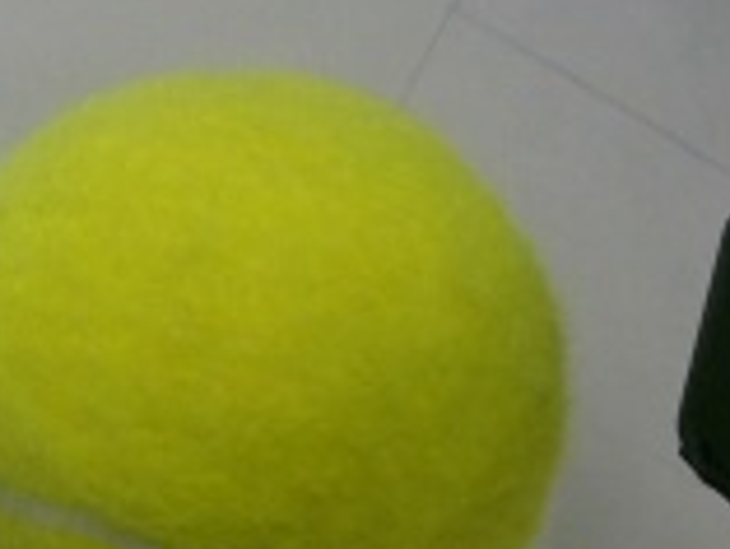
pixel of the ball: (239, 393)
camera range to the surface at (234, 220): 3.1 in
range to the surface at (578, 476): 6.1 in
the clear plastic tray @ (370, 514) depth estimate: not in the image
